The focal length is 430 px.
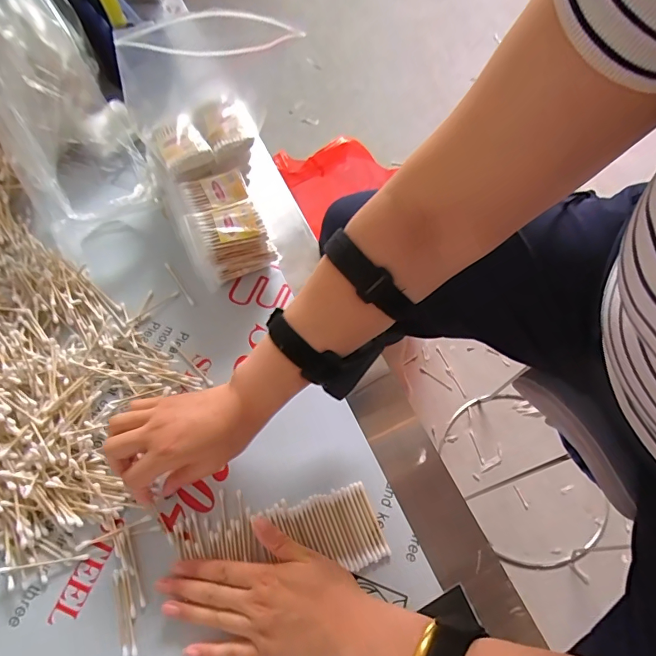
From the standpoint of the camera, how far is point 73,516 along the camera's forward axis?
14.69 inches

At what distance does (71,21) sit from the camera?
61.1 cm

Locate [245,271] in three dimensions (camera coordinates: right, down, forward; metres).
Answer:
(-0.101, -0.067, 0.524)

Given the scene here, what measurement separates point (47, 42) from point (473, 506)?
97.6 cm

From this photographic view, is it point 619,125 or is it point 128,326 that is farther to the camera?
point 128,326

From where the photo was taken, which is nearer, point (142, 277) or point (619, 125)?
point (619, 125)

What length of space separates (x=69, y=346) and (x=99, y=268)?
0.11m

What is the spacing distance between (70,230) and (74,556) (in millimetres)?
371

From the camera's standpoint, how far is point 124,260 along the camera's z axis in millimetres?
537

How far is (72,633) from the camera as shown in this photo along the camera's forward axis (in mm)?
343

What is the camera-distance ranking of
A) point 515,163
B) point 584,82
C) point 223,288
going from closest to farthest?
point 584,82 → point 515,163 → point 223,288

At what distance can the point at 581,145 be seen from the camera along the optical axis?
244mm

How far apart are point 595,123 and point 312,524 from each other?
36.7 centimetres

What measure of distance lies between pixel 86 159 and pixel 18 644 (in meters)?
0.53

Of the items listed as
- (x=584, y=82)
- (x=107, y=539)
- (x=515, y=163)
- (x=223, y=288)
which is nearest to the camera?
(x=584, y=82)

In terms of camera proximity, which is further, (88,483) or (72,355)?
(72,355)

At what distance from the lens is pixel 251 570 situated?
353 millimetres

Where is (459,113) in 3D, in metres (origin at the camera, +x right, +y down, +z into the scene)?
(0.080, -0.129, 0.275)

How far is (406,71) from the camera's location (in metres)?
1.68

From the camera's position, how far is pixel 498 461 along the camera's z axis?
894 millimetres

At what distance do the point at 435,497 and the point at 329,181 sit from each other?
645mm

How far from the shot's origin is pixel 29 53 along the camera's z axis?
50.6cm

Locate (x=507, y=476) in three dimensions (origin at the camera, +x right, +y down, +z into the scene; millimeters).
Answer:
(371, 309, 877)
